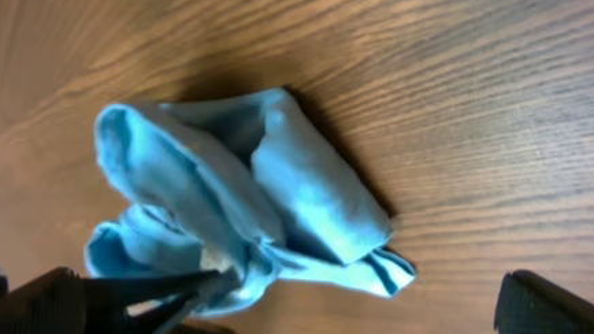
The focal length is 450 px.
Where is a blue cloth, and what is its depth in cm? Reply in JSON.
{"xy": [253, 206], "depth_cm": 22.8}
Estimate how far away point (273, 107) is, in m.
0.244
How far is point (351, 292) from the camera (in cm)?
34.8
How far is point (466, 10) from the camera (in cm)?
17.7
